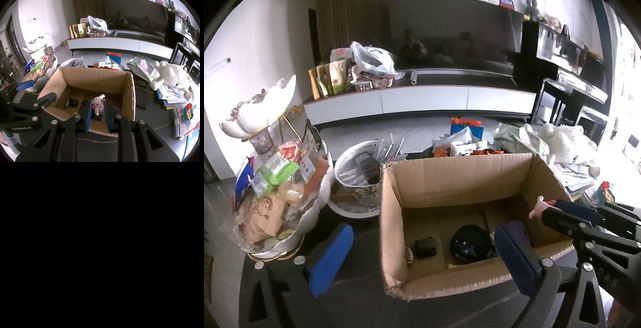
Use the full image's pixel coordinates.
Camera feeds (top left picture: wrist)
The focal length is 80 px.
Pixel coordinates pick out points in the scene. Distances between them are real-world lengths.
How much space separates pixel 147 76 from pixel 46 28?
8.981 feet

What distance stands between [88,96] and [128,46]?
108.8 cm

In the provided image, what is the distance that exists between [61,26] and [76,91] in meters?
3.014

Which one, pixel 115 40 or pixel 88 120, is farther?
pixel 115 40

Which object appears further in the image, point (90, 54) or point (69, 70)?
point (90, 54)

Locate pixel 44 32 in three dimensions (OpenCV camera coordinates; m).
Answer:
(-1.629, -1.487, 1.539)

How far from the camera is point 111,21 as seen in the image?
3.429ft

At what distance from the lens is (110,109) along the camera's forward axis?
0.301 feet

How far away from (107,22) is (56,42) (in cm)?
196.1

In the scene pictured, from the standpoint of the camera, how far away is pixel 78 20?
4.035 feet

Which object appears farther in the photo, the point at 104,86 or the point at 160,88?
the point at 160,88

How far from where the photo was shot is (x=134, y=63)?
28.9 centimetres

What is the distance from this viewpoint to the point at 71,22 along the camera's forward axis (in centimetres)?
247.2

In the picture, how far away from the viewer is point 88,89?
246 millimetres

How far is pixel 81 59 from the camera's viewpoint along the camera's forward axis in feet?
1.279

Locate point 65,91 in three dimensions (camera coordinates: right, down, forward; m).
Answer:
(-0.124, 0.038, 0.271)

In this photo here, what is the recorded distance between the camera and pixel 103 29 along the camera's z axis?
42.42 inches
